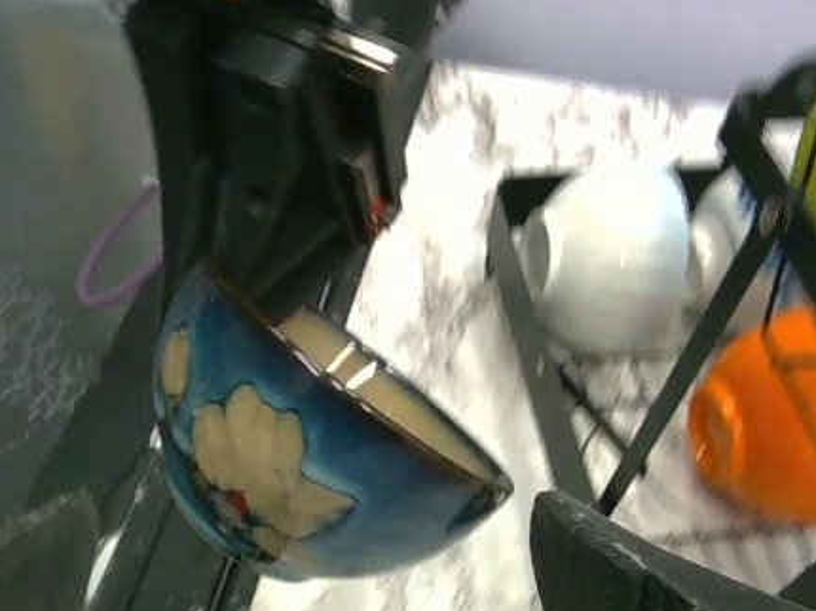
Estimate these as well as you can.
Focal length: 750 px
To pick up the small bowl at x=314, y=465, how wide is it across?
~9.6 cm
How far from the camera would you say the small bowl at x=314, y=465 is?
~18.6 cm
